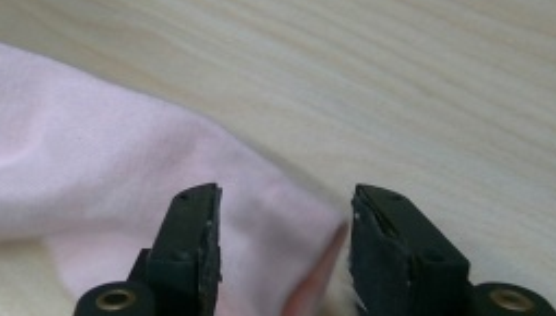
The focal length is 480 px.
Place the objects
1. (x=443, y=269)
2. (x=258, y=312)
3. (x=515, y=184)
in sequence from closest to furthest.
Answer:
1. (x=443, y=269)
2. (x=258, y=312)
3. (x=515, y=184)

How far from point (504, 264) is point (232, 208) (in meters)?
0.08

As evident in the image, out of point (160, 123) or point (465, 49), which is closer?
point (160, 123)

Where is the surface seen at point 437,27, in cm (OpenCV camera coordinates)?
(5.6, -4.6, 17.6)

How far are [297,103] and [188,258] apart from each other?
0.11m

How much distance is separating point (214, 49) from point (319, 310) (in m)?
0.11

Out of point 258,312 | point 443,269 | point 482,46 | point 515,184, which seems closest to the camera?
point 443,269

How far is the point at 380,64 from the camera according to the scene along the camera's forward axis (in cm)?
17.3

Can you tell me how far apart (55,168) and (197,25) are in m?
0.09

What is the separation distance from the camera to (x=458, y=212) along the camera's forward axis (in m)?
0.15

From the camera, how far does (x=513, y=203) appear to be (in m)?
0.15

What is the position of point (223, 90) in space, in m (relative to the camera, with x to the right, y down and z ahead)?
(-0.020, -0.025, 0.177)

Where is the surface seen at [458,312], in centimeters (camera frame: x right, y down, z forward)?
(2.8, 2.4, 7.3)

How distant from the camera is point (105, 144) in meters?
0.13

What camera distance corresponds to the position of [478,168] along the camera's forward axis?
152 mm

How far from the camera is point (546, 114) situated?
0.515 ft

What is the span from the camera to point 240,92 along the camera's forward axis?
17.5cm

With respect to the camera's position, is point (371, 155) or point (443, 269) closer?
point (443, 269)

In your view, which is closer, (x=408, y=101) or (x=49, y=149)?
(x=49, y=149)

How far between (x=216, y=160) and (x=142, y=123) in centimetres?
2.3

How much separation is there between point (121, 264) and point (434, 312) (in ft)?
0.34

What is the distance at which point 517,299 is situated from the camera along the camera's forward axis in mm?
70

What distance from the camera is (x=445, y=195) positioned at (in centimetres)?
15.0
